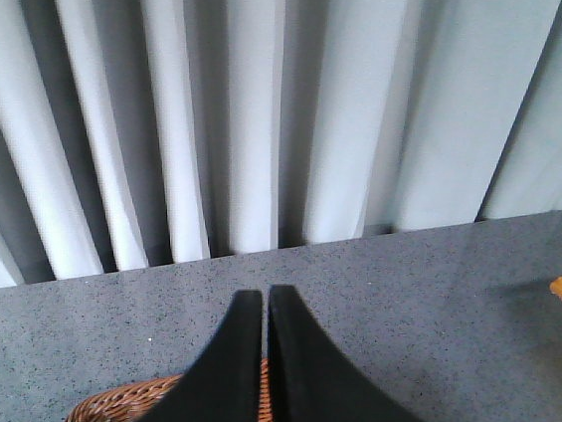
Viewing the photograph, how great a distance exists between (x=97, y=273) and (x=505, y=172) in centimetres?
56.7

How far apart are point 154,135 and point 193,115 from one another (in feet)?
0.211

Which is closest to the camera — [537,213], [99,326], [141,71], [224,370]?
[224,370]

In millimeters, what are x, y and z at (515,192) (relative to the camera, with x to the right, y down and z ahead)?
(340, -27, 714)

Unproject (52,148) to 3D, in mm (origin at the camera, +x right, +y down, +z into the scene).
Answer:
(-237, -65, 504)

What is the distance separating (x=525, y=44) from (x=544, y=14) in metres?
0.034

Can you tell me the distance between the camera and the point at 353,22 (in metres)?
0.484

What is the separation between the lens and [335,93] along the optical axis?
1.763 ft

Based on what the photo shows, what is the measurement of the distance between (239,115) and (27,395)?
36.0 cm

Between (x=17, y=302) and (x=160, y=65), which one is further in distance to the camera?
(x=17, y=302)

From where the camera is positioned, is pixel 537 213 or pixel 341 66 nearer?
pixel 341 66

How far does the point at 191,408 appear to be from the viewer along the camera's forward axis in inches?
2.69

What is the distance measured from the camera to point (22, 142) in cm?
49.4

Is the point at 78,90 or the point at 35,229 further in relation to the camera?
the point at 35,229

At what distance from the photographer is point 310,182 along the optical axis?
2.068 feet

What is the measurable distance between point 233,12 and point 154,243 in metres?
0.316

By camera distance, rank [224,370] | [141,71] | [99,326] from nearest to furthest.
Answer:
1. [224,370]
2. [141,71]
3. [99,326]

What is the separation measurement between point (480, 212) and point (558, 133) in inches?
5.87

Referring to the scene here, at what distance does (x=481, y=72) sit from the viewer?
1.825ft

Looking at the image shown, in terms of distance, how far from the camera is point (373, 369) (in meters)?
0.539

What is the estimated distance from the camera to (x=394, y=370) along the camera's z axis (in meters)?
0.539

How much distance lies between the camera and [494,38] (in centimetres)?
53.0

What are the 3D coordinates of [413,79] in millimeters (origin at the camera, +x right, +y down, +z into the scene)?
(159, -158, 584)
